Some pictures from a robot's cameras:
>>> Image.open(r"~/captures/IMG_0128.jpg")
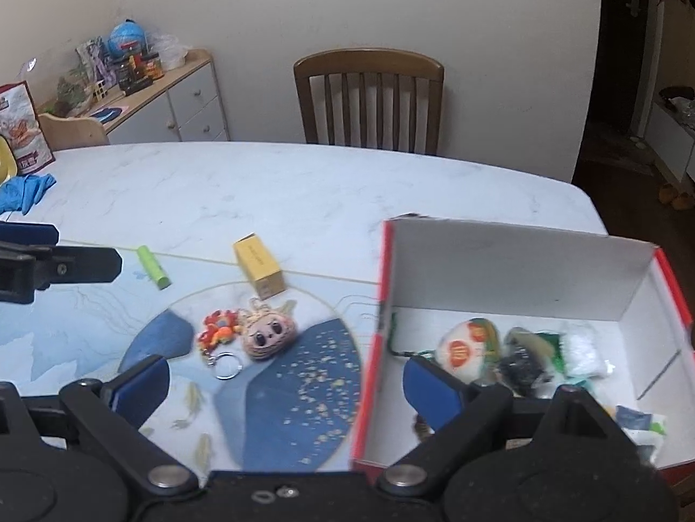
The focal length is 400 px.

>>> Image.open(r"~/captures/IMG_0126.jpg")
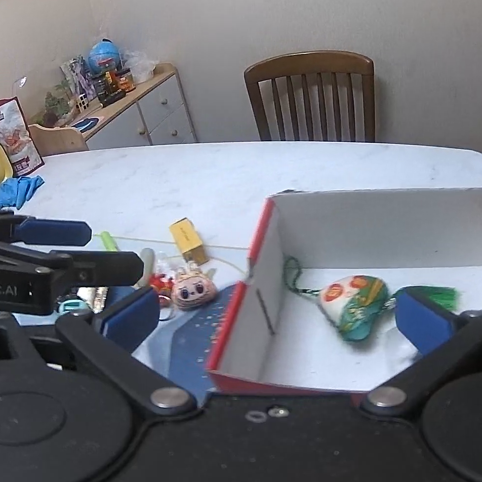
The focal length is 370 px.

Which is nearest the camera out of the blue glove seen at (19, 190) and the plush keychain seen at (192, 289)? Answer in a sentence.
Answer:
I'd say the plush keychain.
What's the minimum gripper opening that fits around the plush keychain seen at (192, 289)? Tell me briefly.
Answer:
Just about 2.1 in.
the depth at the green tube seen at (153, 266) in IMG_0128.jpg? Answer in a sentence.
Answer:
The depth is 18.6 in.
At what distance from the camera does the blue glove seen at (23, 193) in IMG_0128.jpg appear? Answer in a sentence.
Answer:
I'd say 26.6 in.
